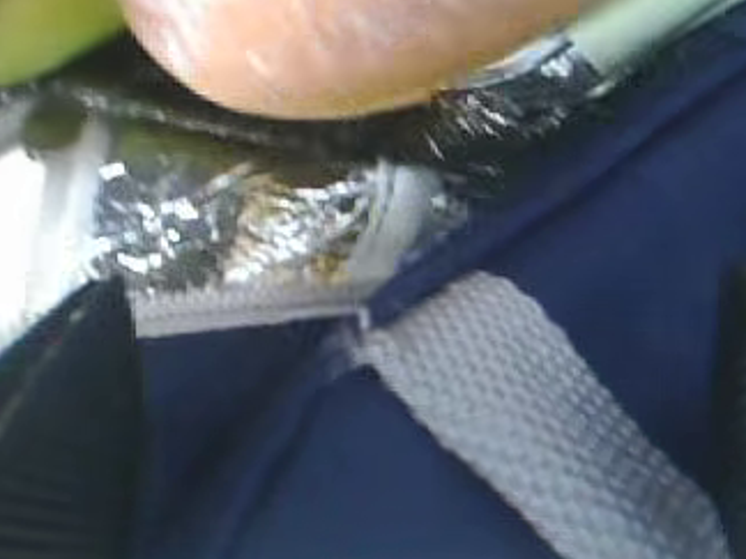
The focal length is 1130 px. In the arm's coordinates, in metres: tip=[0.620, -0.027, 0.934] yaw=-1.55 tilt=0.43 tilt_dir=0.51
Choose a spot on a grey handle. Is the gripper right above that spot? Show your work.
Grey handle: at (544, 463)
Where the gripper would land: (425, 355)
Gap right in the image ≈ 0.013 m
Gap up in the image ≈ -0.007 m
Image right, in the arm's axes = (cos(yaw), sin(yaw)) = (cos(-1.55), sin(-1.55)) = (0.021, -1.000)
Image up, in the arm's axes = (-sin(yaw), cos(yaw)) = (1.000, 0.021)
Move = gap right * image right + gap up * image up = 0.013 * (0.021, -1.000) + (-0.007) * (1.000, 0.021) = (-0.007, -0.013) m
Target = tip + move = (0.620, -0.027) + (-0.007, -0.013) = (0.613, -0.040) m
Distance to move = sqrt((-0.007)^2 + (-0.013)^2) = 0.015 m
Lined up (within 0.02 m)? 0.015 < 0.02, so yes
